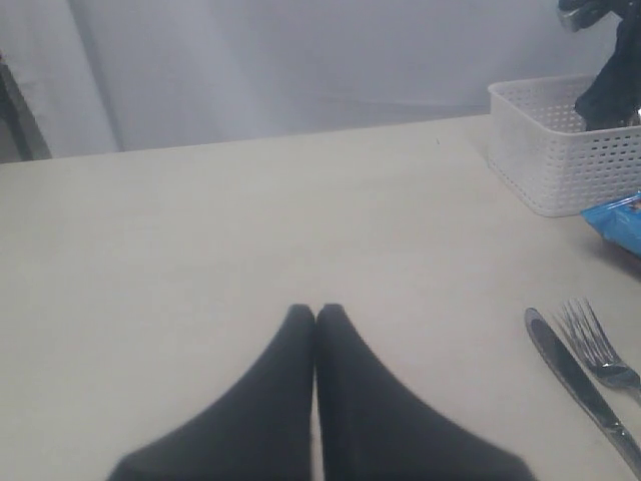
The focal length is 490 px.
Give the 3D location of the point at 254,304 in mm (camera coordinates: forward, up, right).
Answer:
(403, -70, -52)

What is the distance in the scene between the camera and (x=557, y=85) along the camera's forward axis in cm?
56.3

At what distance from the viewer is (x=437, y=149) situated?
0.624 metres

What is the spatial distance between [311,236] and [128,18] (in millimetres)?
471

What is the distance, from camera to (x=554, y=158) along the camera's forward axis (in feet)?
1.445

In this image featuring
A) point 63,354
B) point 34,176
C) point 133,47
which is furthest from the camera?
point 133,47

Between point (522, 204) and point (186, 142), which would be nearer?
point (522, 204)

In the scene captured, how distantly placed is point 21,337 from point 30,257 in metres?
0.118

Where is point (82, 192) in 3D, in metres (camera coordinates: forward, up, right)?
(0.594, 0.030, -0.282)

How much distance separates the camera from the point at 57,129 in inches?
30.07

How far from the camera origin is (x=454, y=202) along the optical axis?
1.674 ft

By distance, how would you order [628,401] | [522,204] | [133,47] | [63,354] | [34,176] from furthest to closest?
[133,47], [34,176], [522,204], [63,354], [628,401]

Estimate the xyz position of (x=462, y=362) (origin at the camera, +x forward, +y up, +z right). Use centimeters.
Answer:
(33.8, -9.8, 9.8)

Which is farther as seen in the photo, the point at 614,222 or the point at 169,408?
the point at 614,222

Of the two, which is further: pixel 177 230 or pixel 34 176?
pixel 34 176

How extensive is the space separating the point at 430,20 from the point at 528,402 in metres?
0.617

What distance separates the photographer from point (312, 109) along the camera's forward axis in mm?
831

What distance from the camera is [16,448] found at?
31.3cm

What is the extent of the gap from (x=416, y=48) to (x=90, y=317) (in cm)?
61.8

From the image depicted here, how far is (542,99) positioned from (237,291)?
409 mm

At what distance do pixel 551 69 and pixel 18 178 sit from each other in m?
0.808

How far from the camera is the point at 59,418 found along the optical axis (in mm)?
328

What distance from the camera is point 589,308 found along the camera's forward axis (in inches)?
14.55
